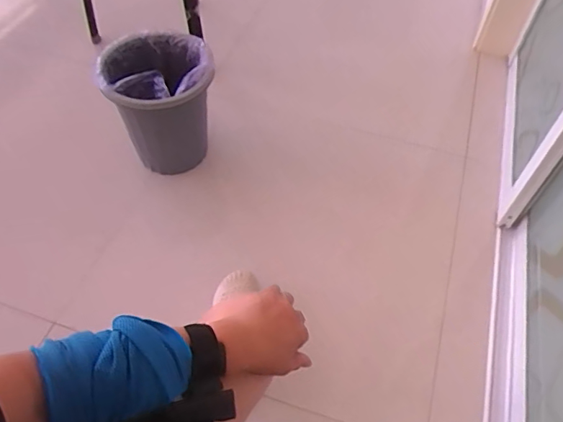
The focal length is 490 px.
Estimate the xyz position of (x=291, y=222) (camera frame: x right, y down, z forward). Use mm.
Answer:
(28, 32, 1300)

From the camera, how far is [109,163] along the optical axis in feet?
4.150

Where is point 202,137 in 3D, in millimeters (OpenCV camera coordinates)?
(-196, -184, 1210)

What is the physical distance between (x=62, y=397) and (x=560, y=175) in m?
1.024

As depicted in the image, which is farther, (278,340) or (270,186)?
(270,186)

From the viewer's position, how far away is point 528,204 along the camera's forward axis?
1115 millimetres

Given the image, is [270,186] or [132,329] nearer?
[132,329]

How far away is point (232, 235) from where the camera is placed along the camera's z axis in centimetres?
129.8

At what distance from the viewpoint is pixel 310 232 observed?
1299 millimetres

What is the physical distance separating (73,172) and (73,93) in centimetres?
19.5

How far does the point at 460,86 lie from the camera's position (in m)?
1.785

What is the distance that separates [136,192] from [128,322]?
0.848 metres

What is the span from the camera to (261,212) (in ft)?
4.240

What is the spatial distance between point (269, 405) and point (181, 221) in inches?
21.21

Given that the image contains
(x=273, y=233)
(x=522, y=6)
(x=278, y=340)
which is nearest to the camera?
(x=278, y=340)

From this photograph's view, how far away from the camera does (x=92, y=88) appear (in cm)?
115.1

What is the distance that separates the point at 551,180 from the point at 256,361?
0.837 m

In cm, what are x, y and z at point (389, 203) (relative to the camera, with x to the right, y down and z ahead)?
(31.9, -2.2, 143.1)

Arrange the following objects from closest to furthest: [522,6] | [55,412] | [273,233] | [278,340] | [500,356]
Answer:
[55,412]
[278,340]
[500,356]
[273,233]
[522,6]

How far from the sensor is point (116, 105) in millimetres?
1134

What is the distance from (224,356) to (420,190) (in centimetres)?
108.8

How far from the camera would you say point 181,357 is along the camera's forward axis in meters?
0.475

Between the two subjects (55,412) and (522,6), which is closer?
(55,412)
